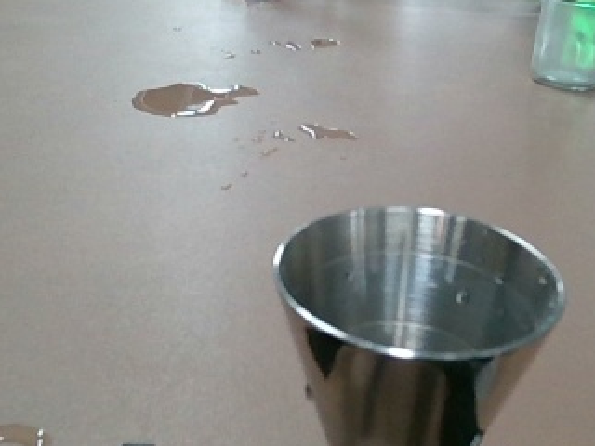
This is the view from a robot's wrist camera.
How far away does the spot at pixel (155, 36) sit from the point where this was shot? 80.4 cm
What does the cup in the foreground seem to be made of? It seems to be made of shiny metal, such as stainless steel.
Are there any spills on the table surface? Yes, there are several.
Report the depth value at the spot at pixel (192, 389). 27.0 cm
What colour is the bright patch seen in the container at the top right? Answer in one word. Green
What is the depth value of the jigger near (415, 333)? 13.6 cm
